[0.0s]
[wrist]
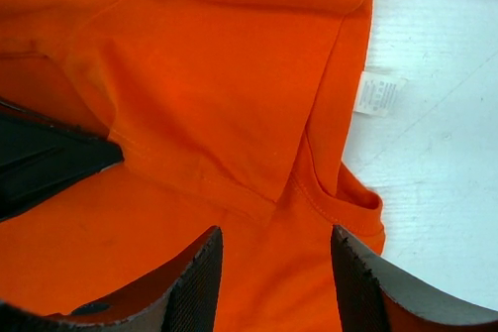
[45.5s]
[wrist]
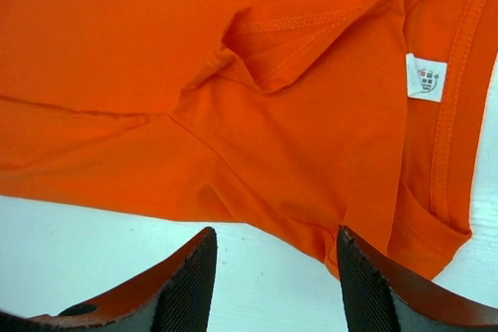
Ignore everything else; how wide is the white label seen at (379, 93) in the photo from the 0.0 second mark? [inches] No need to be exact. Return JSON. {"estimate_in": 1}
